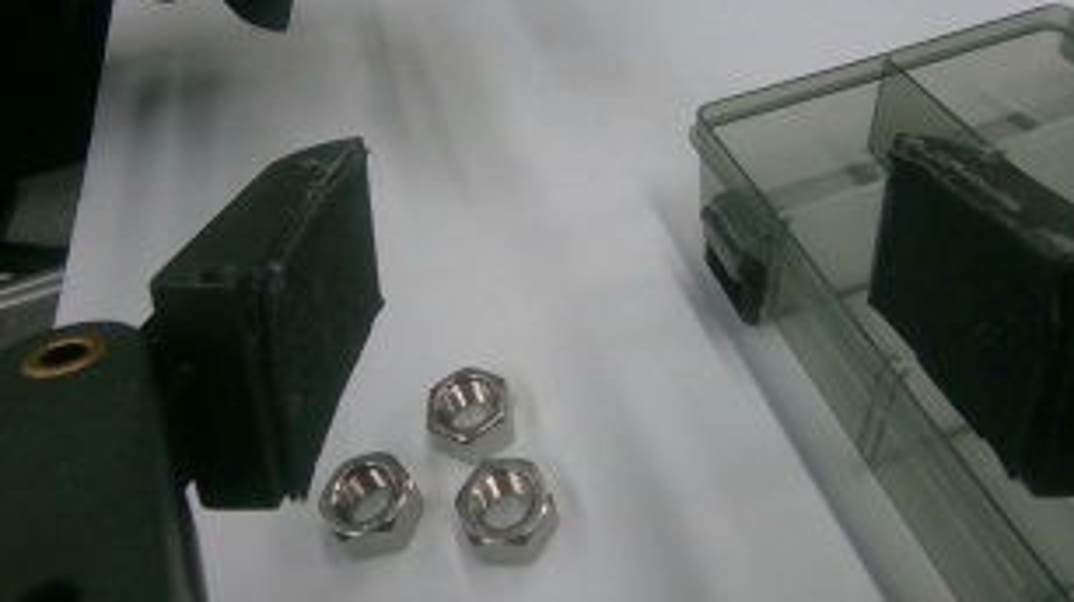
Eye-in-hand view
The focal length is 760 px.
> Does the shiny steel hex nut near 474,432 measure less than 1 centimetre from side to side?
No.
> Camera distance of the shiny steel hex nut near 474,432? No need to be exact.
Approximately 19 centimetres.
